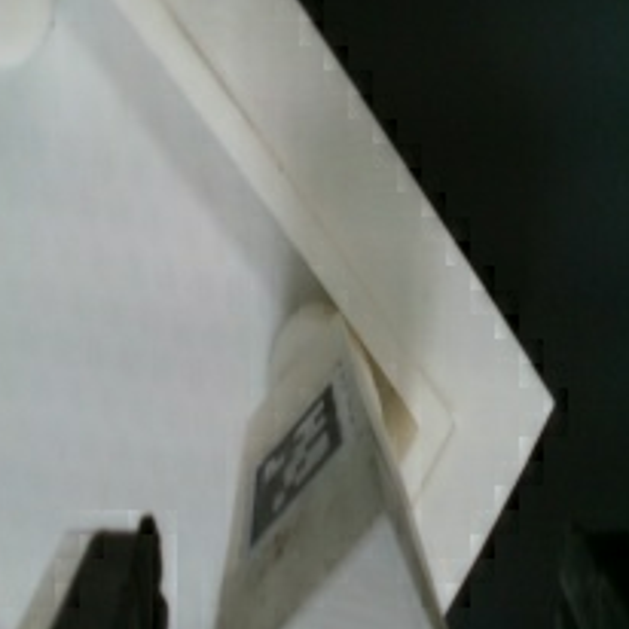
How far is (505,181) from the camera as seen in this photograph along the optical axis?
5.94 inches

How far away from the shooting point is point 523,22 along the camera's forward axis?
5.69 inches

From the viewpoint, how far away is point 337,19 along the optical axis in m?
0.142

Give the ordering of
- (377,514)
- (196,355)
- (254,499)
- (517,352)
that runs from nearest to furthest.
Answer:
(377,514), (254,499), (517,352), (196,355)

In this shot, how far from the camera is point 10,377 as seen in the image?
15.0 cm

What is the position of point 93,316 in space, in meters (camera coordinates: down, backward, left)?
(0.000, -0.148, 0.067)

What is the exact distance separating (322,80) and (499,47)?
0.206 feet

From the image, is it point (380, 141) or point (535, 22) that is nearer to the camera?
point (380, 141)

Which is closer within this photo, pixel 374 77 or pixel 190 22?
pixel 190 22

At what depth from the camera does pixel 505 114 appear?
148 millimetres

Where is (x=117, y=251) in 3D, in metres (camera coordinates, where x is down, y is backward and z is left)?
(-0.011, -0.146, 0.059)

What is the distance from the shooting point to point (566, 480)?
0.167m

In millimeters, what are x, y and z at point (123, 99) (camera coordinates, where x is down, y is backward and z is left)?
(-35, -140, 55)

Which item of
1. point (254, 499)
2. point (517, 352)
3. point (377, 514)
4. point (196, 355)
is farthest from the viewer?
point (196, 355)

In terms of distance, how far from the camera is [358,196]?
12.1cm

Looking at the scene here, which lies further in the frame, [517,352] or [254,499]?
[517,352]

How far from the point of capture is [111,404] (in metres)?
0.153

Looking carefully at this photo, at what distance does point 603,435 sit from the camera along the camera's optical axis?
0.542 feet

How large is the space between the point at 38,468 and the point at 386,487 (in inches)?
5.07

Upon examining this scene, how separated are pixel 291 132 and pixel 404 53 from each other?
0.151ft

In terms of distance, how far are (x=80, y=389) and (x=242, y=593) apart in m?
0.094

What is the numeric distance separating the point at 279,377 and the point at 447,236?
53 mm

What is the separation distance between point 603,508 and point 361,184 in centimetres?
11.8
